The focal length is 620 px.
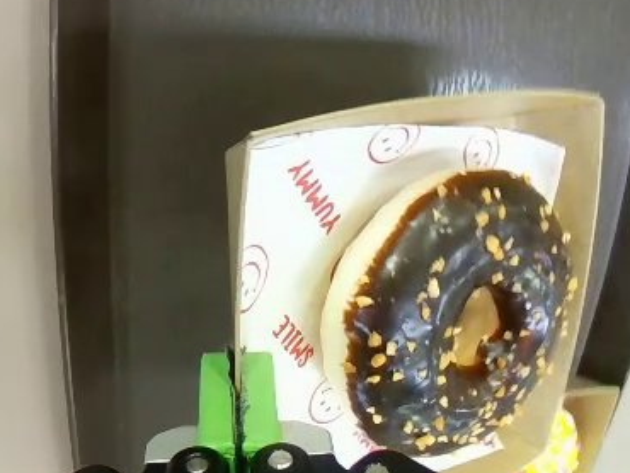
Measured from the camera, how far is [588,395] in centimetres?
30.4

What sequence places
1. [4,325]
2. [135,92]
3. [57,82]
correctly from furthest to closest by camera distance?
[4,325] > [135,92] > [57,82]

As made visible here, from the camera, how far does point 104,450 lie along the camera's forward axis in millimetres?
285

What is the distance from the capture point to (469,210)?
15.8 centimetres

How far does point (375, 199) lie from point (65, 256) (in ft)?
0.441

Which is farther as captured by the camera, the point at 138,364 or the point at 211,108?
the point at 138,364

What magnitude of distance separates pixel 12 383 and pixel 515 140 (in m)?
0.249

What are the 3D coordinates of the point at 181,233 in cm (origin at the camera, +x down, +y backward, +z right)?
(-0.1, -25.7, -5.6)

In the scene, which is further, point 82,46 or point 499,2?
point 499,2

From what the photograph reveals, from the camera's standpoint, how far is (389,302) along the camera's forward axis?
0.498 feet

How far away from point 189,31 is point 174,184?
0.063m

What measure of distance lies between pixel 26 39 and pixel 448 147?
6.74 inches

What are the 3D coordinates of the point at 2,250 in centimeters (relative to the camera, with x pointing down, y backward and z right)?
(0.8, -24.7, -13.7)

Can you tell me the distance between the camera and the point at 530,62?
0.850ft

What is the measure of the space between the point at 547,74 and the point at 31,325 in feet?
0.865

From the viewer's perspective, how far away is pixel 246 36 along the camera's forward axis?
9.20 inches

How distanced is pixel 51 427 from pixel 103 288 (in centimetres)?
9.0

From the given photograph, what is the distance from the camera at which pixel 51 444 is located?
286mm

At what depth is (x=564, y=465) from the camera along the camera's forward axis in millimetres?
303

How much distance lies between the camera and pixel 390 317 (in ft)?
0.502

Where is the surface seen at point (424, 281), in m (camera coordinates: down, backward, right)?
(0.011, -0.154, 0.028)

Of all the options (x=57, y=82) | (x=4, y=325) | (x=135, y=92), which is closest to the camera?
(x=57, y=82)

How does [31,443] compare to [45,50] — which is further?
[31,443]
